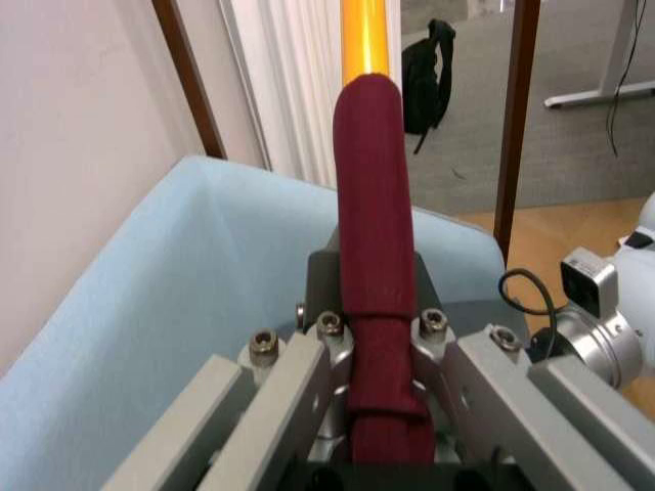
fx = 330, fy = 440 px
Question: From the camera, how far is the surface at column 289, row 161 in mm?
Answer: roughly 1289 millimetres

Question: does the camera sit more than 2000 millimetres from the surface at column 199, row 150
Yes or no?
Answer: no

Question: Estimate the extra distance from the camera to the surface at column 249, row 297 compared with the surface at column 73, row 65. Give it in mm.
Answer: roughly 246 millimetres

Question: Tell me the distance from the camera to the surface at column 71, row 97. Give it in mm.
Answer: roughly 554 millimetres

